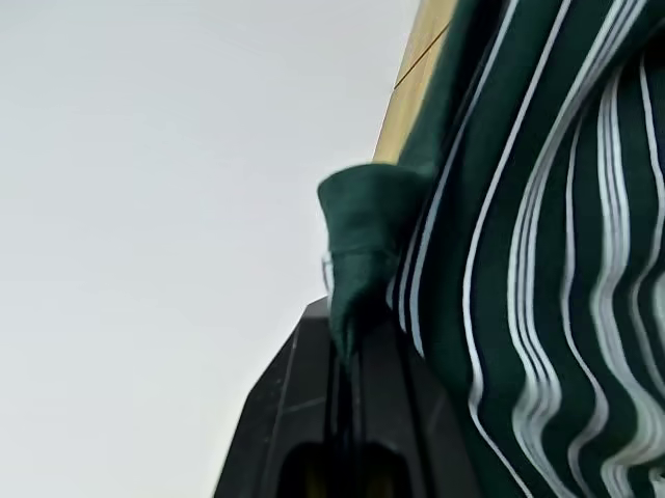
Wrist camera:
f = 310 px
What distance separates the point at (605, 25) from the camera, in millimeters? 85 millimeters
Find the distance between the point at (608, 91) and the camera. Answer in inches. 4 inches
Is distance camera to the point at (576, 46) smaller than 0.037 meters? no
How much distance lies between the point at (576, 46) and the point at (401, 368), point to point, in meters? 0.11 meters
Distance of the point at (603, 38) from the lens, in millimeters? 88 millimeters
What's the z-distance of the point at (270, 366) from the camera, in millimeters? 62 millimeters
